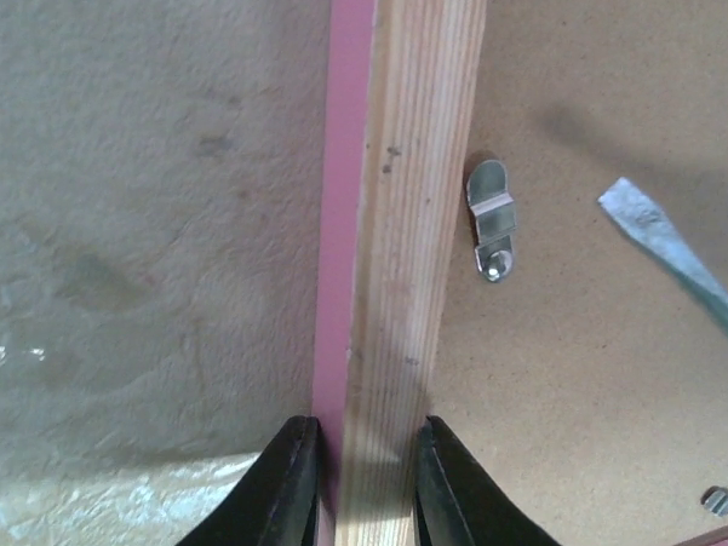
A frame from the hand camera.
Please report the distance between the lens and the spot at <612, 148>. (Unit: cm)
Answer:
It's roughly 10 centimeters from the lens.
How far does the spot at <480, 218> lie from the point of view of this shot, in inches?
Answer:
Depth: 4 inches.
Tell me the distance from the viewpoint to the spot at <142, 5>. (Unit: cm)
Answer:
Around 6 centimeters.
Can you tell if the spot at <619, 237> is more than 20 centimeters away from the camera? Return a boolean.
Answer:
False
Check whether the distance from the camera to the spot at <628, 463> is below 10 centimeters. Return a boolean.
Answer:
False
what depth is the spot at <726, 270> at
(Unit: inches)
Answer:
5 inches or so.
